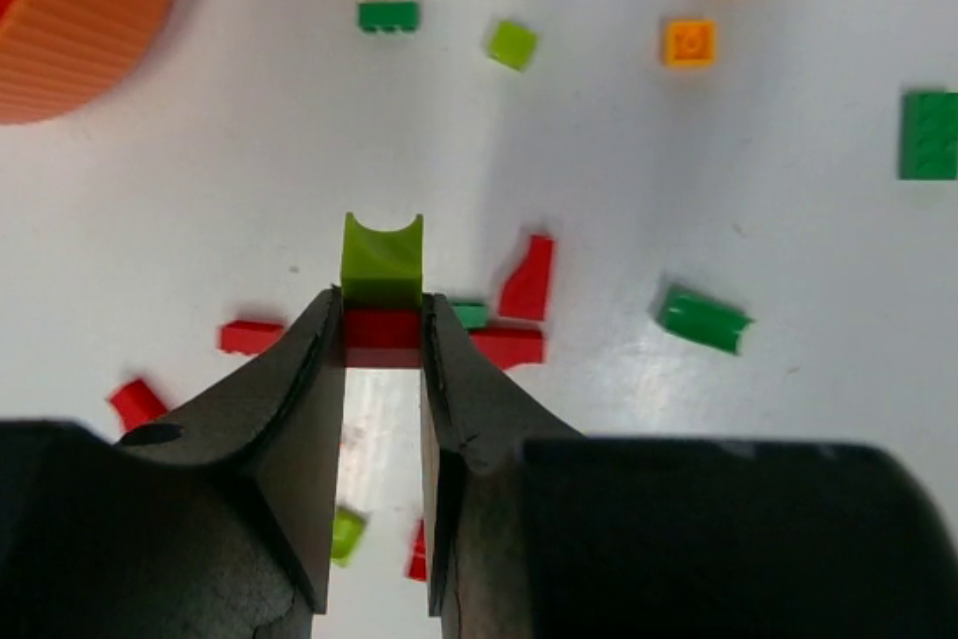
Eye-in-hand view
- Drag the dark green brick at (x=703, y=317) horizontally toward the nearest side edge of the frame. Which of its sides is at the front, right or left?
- right
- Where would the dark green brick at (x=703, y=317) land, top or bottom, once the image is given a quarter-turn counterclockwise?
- top
